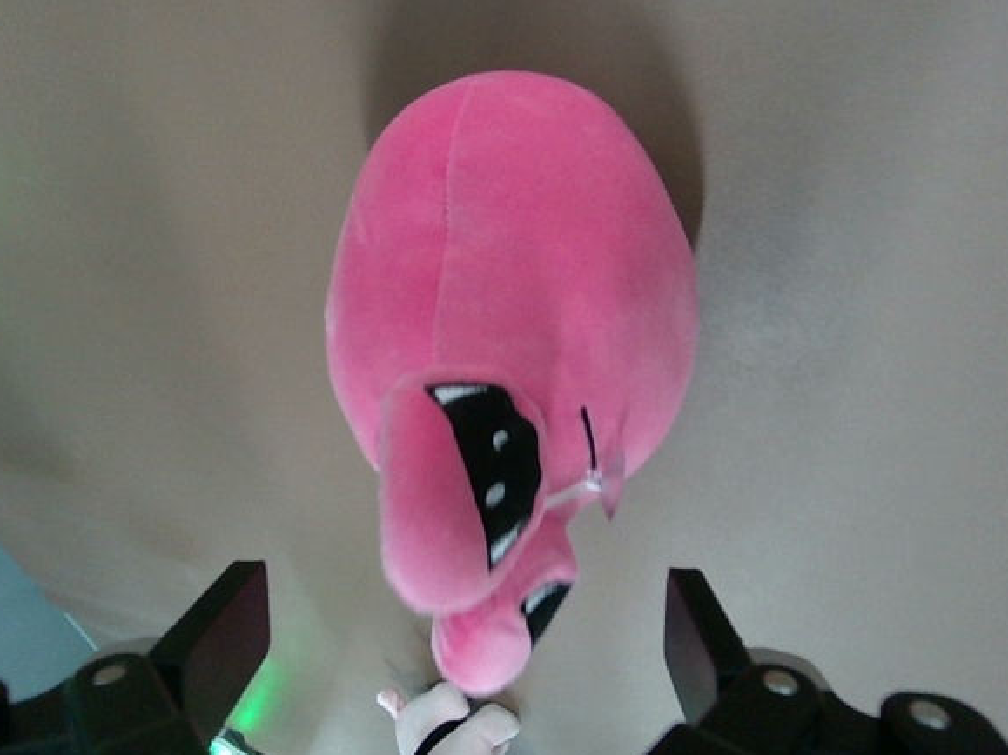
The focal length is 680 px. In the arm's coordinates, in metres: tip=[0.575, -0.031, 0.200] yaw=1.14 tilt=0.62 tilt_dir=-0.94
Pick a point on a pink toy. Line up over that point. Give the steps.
Pink toy: pixel (514, 307)
Spot straight below the gripper: (488, 561)
Gap right in the picture: about -0.010 m (measured in the arm's xy plane; from this camera angle, the point appears right of the landing spot)
Gap up in the picture: about 0.045 m
Picture right, in the arm's axes = (cos(yaw), sin(yaw)) = (cos(1.14), sin(1.14)) = (0.418, 0.909)
Picture up, in the arm's axes = (-sin(yaw), cos(yaw)) = (-0.909, 0.418)
Move = gap right * picture right + gap up * picture up = -0.010 * (0.418, 0.909) + 0.045 * (-0.909, 0.418) = (-0.045, 0.010) m
Target = tip + move = (0.575, -0.031) + (-0.045, 0.010) = (0.530, -0.021) m
Length of the move = sqrt((-0.045)^2 + 0.010^2) = 0.046 m
Lined up before moving (within 0.02 m)? 0.046 >= 0.02, so no
